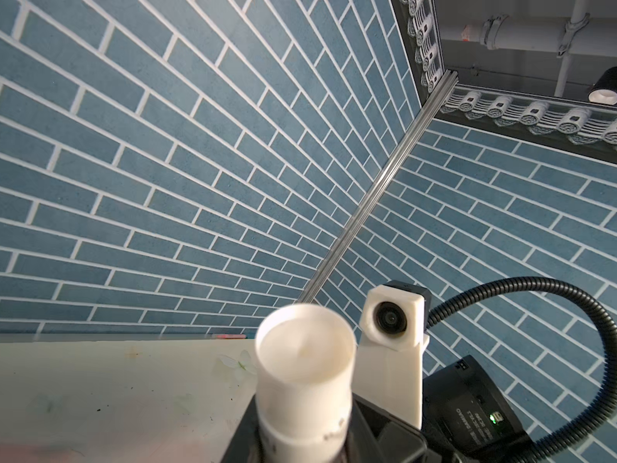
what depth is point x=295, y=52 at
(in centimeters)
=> ~50.0 centimeters.
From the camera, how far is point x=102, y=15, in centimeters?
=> ~33.0 centimeters.
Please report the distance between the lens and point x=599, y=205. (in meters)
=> ~0.566 meters.
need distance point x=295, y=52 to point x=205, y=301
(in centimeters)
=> ~54.2 centimeters.
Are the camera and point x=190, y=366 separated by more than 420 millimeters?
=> Yes.
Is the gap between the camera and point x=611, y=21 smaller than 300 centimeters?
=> Yes.
